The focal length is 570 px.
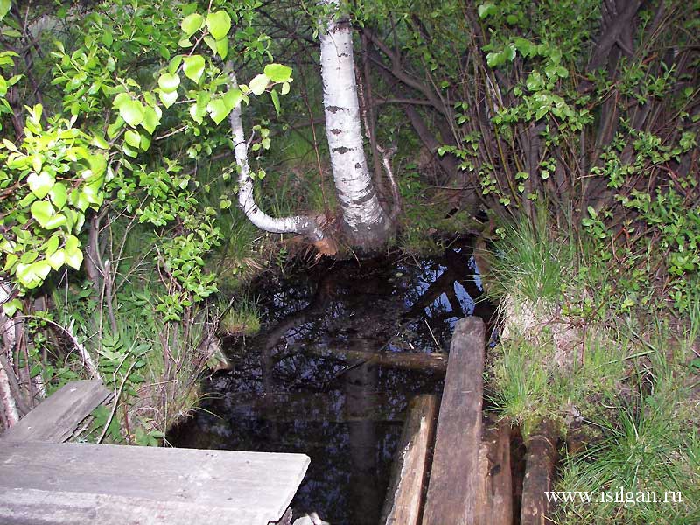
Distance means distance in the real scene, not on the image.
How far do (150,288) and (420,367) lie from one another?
6.90ft

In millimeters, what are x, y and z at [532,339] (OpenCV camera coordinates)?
(1178, 494, 3691)

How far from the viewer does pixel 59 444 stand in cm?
240

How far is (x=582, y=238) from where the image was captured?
3.85m

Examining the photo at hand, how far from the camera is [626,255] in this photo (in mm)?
3430

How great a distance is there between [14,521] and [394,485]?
179cm

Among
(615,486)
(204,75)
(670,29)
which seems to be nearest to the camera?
(204,75)

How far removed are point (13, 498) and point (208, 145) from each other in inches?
85.1

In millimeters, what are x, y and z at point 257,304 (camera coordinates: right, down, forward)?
(-840, 378, 5203)

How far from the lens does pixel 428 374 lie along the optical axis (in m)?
4.10

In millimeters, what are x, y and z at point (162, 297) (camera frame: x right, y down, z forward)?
(-1144, 216, 3486)

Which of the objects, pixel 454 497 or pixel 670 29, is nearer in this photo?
pixel 454 497

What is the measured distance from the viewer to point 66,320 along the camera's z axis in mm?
3420

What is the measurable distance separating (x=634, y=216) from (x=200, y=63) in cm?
330

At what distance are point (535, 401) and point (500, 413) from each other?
222mm

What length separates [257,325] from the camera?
4.93 metres

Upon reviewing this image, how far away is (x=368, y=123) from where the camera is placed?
19.6ft

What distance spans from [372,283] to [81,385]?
121 inches

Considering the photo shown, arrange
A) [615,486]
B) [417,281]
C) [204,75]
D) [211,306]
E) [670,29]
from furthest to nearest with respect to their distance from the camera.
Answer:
1. [417,281]
2. [211,306]
3. [670,29]
4. [615,486]
5. [204,75]

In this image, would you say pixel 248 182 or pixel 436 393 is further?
pixel 248 182

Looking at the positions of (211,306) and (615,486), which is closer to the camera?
(615,486)

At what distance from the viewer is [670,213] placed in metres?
3.14

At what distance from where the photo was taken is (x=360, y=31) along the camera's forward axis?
559 cm
